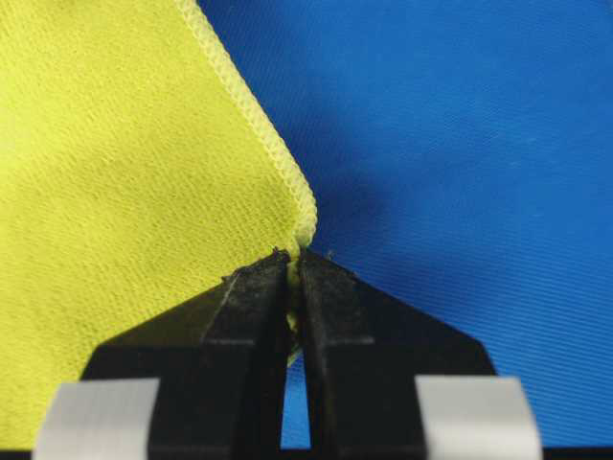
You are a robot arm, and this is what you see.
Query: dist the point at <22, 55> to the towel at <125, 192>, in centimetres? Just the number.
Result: 5.7
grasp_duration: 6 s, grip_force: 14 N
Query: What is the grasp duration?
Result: The grasp duration is 6 s.
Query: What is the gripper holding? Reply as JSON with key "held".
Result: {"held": "yellow cloth"}
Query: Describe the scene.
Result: A dark gripper with two fingers pinches the corner of a yellow cloth. The cloth spreads across the left side of the view, above a plain blue fabric-like surface.
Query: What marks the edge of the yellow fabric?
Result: A raised stitched border
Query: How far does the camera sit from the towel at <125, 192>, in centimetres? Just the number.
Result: 17.9
